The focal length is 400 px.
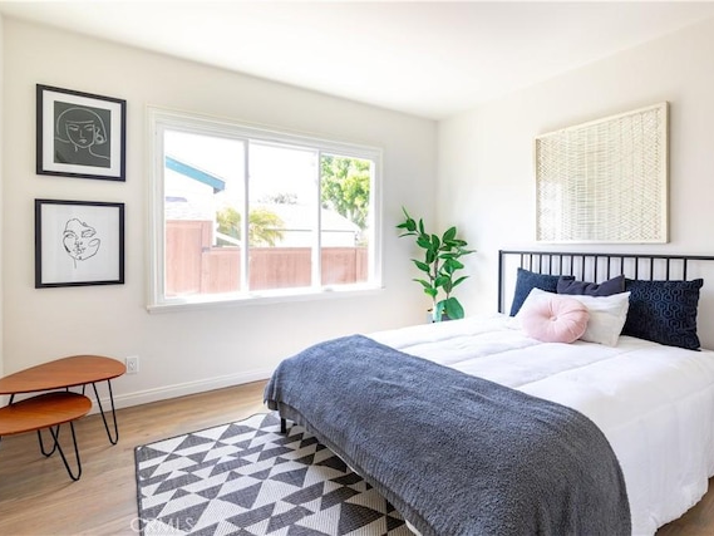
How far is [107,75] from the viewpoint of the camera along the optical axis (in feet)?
9.09

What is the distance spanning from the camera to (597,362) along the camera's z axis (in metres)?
1.98

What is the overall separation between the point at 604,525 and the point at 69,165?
10.9 feet

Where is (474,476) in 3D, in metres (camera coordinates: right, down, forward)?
(0.36, 0.64, 1.23)

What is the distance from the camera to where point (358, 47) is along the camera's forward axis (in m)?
2.73

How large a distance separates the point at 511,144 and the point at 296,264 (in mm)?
2223

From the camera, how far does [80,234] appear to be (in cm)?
270

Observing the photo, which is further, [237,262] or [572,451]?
[237,262]

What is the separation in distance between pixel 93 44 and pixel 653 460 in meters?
3.85

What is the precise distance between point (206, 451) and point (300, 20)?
8.42 ft

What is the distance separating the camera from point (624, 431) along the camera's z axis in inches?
58.0

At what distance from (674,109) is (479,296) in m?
2.11

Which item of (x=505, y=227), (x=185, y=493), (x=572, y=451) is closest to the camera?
(x=572, y=451)

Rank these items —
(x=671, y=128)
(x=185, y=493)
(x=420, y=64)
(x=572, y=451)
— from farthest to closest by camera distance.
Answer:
(x=420, y=64) > (x=671, y=128) > (x=185, y=493) > (x=572, y=451)

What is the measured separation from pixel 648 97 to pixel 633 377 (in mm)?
2018

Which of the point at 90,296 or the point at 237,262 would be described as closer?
the point at 90,296

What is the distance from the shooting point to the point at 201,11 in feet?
7.83

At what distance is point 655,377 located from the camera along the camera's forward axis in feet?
5.82

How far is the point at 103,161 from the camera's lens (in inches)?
109

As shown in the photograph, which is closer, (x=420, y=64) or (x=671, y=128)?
(x=671, y=128)

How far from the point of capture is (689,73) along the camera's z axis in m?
2.46

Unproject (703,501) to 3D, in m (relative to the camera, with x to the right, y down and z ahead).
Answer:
(1.57, 1.06, 1.78)

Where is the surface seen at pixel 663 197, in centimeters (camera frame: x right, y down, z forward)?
(200, -46, 257)
